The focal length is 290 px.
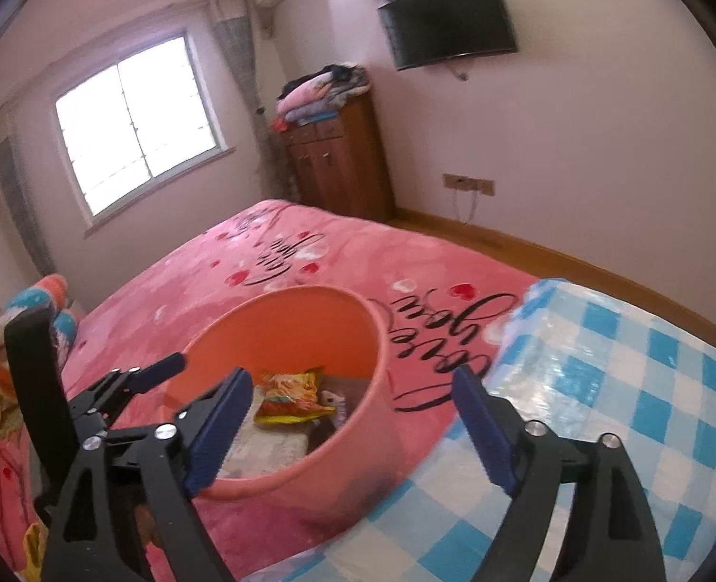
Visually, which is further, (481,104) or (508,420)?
(481,104)

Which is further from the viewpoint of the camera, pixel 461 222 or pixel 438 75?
pixel 461 222

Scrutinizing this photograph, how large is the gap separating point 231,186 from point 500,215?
2.192 m

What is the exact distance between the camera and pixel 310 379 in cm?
27.7

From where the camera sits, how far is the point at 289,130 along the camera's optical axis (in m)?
2.044

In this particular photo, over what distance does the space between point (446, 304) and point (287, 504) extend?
0.472 meters

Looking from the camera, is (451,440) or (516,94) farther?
(516,94)

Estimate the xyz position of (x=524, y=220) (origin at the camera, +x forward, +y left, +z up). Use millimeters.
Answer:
(1333, -879, 376)

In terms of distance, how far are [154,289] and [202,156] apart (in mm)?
1686

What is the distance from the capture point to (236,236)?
124.5 cm

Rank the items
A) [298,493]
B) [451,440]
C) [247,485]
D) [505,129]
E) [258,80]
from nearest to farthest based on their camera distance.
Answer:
[247,485], [298,493], [451,440], [505,129], [258,80]

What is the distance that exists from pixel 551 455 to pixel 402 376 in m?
0.408

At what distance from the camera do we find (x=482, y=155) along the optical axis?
1315 millimetres

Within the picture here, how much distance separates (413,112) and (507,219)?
82.8 cm

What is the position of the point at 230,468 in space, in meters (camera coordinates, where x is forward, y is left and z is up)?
(0.192, 0.106, -0.147)

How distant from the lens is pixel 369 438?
0.184m

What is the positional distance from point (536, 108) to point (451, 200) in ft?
2.685

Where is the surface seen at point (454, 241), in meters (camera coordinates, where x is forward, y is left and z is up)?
(1.665, -0.575, 0.297)

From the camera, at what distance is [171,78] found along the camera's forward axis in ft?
5.428

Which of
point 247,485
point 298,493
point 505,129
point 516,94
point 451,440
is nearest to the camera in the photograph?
point 247,485

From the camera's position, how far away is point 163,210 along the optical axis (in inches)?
79.80

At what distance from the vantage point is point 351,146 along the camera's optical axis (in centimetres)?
170.0

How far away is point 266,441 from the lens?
0.231 metres
